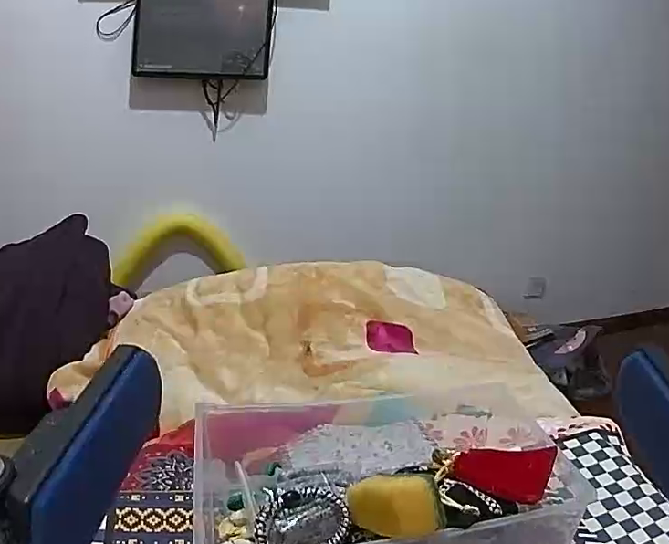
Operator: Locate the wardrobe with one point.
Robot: Not found
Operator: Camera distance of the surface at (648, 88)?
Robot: Approximately 6.2 feet
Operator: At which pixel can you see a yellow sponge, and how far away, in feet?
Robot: (391, 502), 1.0 feet
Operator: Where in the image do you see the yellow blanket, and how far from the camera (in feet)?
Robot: (318, 333), 3.1 feet
